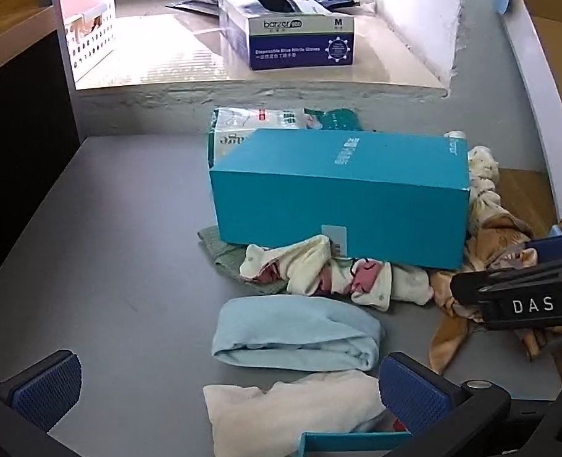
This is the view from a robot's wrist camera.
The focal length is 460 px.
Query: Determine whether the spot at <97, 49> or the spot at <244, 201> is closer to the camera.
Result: The spot at <244, 201>.
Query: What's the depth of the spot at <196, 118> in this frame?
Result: 0.497 meters.
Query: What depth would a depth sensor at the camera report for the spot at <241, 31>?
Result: 0.508 meters.
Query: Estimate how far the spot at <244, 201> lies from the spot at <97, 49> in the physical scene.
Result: 0.390 meters.
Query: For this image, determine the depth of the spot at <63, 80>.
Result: 0.416 meters.
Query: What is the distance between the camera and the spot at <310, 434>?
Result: 0.171 meters.
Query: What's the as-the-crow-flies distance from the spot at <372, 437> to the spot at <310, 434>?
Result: 0.026 meters.
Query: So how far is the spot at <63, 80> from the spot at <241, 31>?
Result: 0.213 meters.
